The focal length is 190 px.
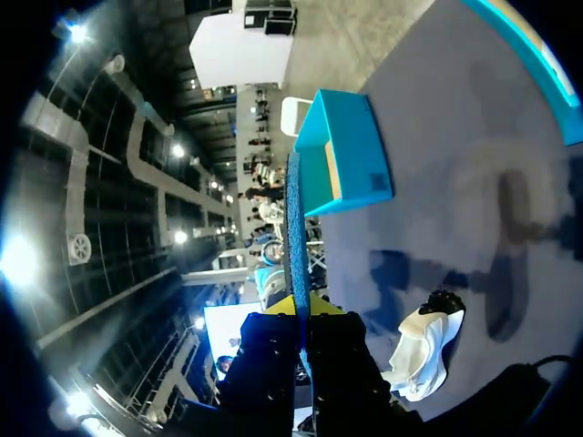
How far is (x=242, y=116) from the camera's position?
20.628 ft

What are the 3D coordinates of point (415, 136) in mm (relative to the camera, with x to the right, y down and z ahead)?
(225, -177, 310)

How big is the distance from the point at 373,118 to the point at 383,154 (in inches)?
4.14

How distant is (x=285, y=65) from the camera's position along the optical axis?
3.99m

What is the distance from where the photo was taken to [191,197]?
6.81m

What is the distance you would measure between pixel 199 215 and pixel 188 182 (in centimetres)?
148.6

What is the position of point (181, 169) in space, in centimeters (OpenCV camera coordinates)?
(-500.4, -221.5, 646.4)

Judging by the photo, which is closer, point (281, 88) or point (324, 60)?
point (324, 60)

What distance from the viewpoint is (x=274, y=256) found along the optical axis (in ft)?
10.69

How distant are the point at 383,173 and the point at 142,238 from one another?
649.9 centimetres

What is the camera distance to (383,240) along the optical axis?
1.574 feet

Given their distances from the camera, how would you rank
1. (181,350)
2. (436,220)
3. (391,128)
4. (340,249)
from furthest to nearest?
(181,350), (340,249), (391,128), (436,220)

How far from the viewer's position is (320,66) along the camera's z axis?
2.21 m

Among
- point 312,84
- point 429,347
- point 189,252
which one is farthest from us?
point 189,252

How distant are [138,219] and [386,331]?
6.47m

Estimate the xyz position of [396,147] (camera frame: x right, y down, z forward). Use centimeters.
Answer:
(21.0, -17.2, 37.5)

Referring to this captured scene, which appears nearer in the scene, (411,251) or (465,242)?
(465,242)

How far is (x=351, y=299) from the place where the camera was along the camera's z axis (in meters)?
0.72

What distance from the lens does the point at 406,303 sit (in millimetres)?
395

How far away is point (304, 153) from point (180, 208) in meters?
7.62

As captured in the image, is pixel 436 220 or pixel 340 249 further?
pixel 340 249

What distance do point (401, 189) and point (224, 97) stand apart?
25.756 feet

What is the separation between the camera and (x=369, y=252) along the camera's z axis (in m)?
0.56
